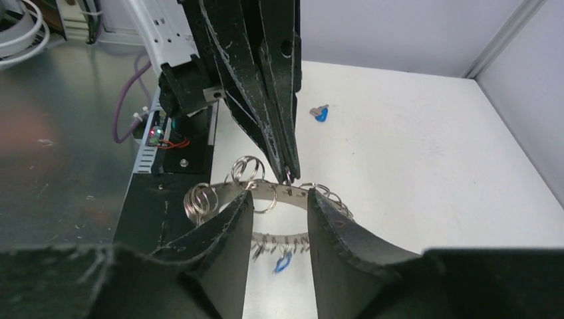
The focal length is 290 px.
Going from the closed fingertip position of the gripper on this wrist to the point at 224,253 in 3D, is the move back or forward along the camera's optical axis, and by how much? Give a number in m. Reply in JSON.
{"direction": "back", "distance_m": 0.077}

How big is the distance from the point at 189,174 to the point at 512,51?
84.5cm

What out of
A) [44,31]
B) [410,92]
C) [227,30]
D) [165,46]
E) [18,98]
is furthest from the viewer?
[410,92]

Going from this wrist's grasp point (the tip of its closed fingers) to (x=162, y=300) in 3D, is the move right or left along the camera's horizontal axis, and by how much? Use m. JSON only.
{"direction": "left", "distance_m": 0.017}

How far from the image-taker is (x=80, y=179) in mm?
456

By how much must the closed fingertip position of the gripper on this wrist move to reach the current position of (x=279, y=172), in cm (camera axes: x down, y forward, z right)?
(-1.1, 3.8, -0.1)

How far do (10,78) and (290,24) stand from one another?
0.66 m

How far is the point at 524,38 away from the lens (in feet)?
2.30

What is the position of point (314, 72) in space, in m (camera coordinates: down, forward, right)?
(-0.226, 0.721, 0.080)

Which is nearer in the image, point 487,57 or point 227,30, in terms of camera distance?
point 227,30

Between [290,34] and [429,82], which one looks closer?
[290,34]

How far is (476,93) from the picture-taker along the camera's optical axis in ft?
2.58

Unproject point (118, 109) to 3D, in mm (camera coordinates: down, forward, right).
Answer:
(-98, 539, -310)

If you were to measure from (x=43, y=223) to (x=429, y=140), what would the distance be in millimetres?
723

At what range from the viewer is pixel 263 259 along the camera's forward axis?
42.6 centimetres

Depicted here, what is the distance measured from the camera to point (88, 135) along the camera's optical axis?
50.7 cm

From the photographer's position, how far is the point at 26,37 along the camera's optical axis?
54.4 centimetres

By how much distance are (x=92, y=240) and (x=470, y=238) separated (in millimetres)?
609

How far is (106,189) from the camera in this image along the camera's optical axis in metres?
0.45

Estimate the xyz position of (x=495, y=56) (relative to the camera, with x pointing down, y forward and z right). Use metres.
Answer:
(-0.288, 0.777, 0.583)

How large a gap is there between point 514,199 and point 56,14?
1027 mm

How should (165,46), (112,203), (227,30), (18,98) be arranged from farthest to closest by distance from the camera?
(18,98), (112,203), (165,46), (227,30)

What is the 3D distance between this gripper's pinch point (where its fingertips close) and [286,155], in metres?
0.04

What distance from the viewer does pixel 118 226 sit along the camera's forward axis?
1.375 ft

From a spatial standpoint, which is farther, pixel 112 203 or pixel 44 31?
pixel 44 31

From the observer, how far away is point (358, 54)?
802mm

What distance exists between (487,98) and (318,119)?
0.53m
